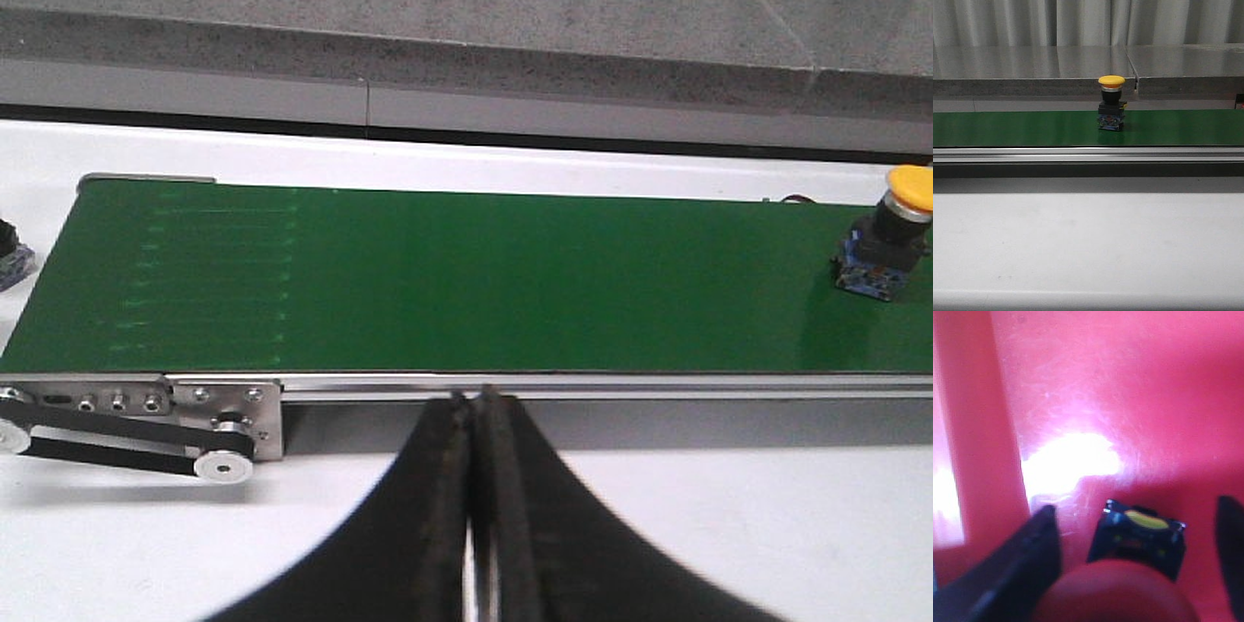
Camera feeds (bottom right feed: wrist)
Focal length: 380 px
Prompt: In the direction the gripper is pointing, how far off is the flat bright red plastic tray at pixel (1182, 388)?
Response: 54 millimetres

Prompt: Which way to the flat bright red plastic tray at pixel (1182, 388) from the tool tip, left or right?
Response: right

